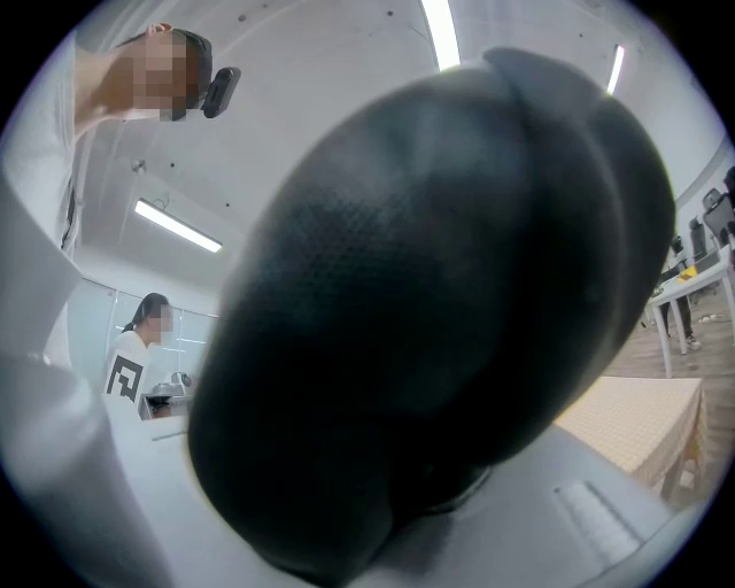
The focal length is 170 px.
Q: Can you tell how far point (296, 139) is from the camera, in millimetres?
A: Roughly 1585 mm.
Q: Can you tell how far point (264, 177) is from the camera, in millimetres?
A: Roughly 1884 mm.
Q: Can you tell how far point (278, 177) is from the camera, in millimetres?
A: Roughly 1955 mm.
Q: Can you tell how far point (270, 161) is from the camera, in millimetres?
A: Roughly 1715 mm.
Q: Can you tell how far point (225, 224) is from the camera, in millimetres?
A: Roughly 2258 mm.
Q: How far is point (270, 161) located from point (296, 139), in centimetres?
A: Roughly 44.2 cm.
